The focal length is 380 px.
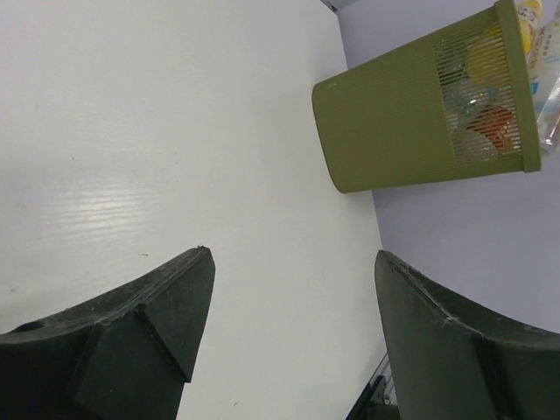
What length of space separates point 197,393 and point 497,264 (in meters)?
0.672

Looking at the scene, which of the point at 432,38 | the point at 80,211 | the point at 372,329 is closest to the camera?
the point at 80,211

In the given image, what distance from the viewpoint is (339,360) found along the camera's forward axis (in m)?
0.556

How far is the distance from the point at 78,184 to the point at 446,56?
1.590ft

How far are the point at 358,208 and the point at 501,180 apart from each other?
29.6 cm

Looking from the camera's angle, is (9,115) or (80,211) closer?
(9,115)

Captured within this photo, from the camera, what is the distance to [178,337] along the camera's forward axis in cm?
11.3

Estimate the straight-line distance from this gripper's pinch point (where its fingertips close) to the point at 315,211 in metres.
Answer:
0.425

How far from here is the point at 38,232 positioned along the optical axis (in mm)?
241

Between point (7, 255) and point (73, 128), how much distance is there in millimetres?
96

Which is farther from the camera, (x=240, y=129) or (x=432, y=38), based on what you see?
(x=432, y=38)

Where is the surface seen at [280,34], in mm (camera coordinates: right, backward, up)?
(1, -567, 261)

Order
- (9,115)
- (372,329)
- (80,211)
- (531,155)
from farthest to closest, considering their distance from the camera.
(372,329) > (531,155) > (80,211) > (9,115)

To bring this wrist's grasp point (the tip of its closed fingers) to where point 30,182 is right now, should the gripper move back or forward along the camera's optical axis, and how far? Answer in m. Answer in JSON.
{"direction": "forward", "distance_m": 0.092}

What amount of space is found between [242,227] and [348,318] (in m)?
0.291

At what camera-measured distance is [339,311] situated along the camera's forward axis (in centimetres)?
58.1

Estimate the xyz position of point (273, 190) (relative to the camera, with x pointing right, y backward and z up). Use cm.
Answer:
(-0.7, -47.9, 2.4)

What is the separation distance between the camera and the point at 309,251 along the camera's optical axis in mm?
531

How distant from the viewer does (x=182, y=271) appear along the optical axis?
0.379ft

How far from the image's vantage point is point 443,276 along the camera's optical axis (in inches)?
31.69

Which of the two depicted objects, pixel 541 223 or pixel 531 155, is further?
pixel 541 223

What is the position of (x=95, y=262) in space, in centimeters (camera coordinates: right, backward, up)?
(-12.6, -26.8, -3.6)

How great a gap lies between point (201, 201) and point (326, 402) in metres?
0.330

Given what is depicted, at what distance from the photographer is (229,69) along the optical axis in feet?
1.446

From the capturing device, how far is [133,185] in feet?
1.000

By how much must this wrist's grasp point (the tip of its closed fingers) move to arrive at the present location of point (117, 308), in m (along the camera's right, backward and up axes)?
(-0.042, 0.061, -0.004)

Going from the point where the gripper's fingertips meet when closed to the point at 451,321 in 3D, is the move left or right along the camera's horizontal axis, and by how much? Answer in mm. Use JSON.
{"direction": "right", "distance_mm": 30}
